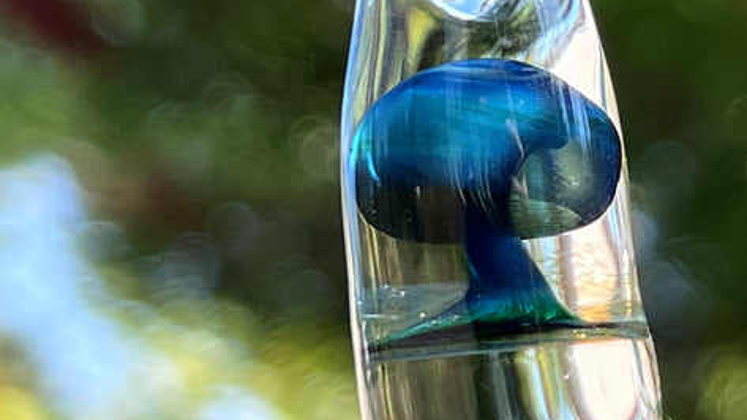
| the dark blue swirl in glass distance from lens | 10 centimeters. |
